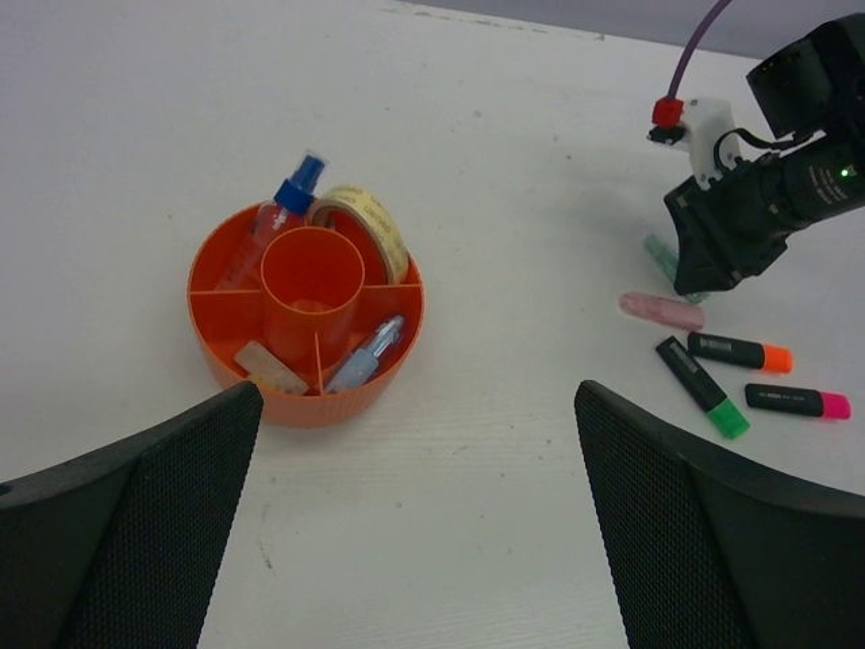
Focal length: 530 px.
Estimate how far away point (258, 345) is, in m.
0.369
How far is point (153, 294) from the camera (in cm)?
40.9
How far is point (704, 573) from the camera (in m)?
0.079
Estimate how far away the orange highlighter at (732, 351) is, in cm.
53.5
